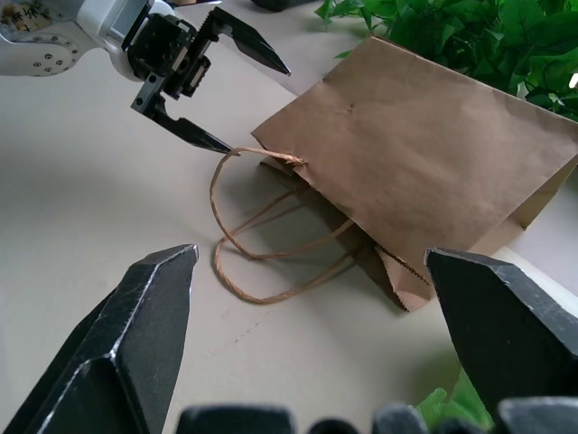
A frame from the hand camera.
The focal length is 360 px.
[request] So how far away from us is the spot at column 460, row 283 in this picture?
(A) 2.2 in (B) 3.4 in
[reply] (B)
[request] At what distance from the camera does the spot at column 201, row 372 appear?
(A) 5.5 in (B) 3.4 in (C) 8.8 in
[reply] (C)
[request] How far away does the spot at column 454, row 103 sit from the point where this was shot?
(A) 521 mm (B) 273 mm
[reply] (B)
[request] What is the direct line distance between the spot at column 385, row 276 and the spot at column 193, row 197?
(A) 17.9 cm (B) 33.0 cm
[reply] (A)
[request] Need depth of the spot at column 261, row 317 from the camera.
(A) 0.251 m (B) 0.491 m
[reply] (A)
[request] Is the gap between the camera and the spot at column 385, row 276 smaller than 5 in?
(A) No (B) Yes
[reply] (A)
